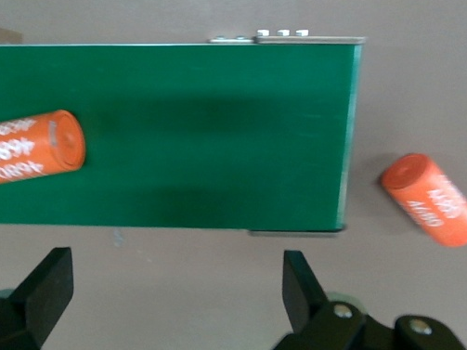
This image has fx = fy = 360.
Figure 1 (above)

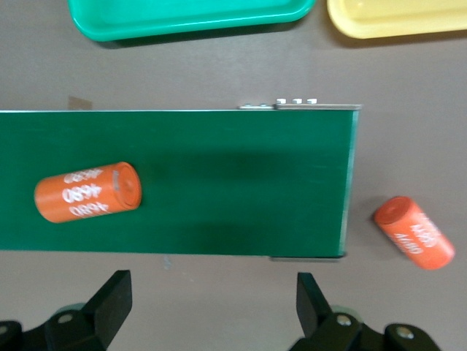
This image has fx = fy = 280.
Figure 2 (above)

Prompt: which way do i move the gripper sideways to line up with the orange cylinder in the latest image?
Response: left

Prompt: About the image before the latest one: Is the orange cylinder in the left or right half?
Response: left

